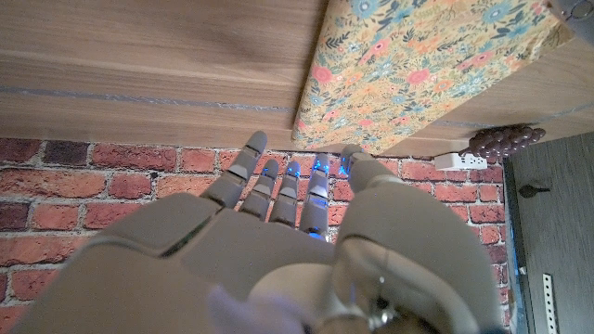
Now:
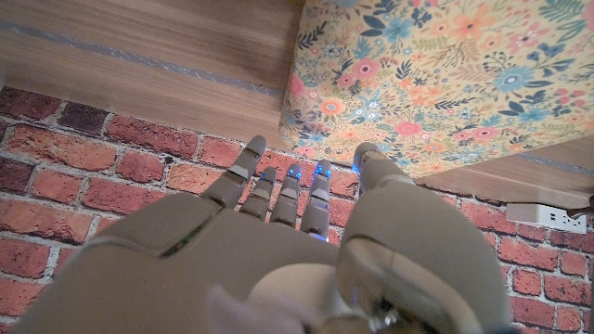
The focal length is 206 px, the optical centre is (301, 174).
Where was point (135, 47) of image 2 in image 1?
[129, 92]
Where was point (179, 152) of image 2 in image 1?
[162, 167]
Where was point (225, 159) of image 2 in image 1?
[204, 164]
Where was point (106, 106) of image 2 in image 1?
[86, 138]
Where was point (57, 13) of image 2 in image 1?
[70, 79]
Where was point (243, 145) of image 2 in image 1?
[218, 150]
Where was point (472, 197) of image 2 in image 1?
[409, 157]
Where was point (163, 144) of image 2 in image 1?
[147, 162]
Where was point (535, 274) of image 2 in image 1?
[463, 206]
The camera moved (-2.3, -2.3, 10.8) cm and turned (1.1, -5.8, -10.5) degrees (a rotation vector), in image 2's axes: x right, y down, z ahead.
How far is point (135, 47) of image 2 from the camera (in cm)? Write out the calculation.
Match in image 1: (129, 92)
Lens distortion: small, but non-square pixels can throw off triangulation
Depth: about 20.8 cm
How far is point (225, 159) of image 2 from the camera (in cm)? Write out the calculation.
Match in image 1: (204, 164)
Lens distortion: small
Without the rotation = (204, 164) rotated by (-1.1, 5.8, 10.5) degrees = (231, 153)
Parallax in x = 231 - 225 = 6 px, too small to triangulate
Depth: about 48.2 cm
